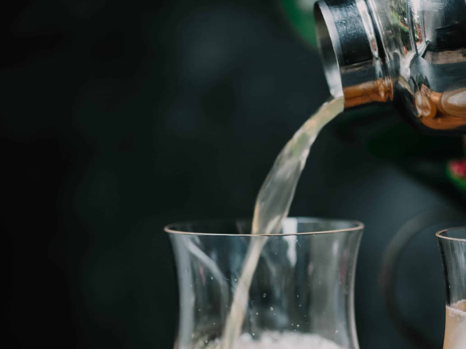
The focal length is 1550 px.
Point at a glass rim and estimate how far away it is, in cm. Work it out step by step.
Position in the image: (216, 222)
Opposite edges: (163, 227), (364, 226)
Size in pixels = √((364 - 163)² + (227 - 226)²) = 201 px
Real size ≈ 7.2 cm
Distance = focal length · real size / size in pixels = 1550 · 7.2 / 201 = 55.5 cm
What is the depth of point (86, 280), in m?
0.654
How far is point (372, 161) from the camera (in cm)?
65.2
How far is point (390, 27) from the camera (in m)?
0.500
